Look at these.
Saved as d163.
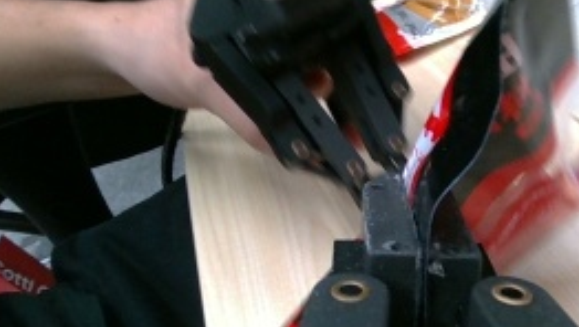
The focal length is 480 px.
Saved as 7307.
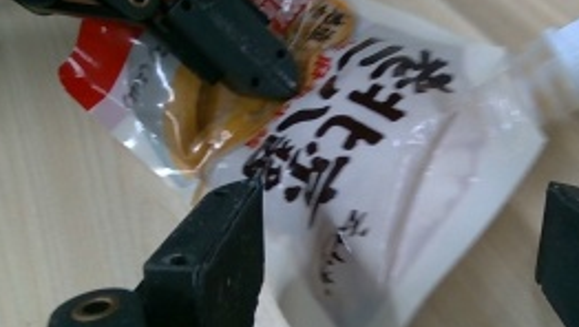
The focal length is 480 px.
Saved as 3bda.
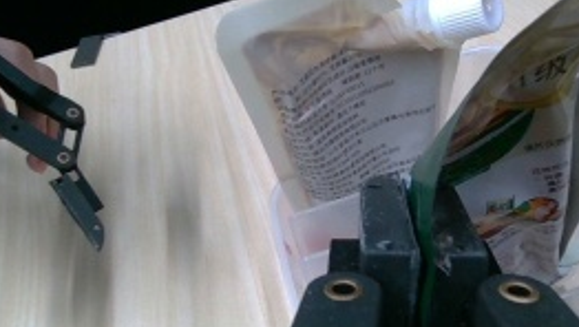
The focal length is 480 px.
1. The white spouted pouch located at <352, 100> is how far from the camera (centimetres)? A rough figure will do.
18 centimeters.
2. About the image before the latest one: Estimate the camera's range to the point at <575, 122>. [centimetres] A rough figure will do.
11 centimeters.
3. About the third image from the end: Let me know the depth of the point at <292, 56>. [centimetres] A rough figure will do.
19 centimeters.
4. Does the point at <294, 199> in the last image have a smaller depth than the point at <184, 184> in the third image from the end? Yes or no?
Yes.
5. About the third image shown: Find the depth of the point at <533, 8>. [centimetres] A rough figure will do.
39 centimeters.
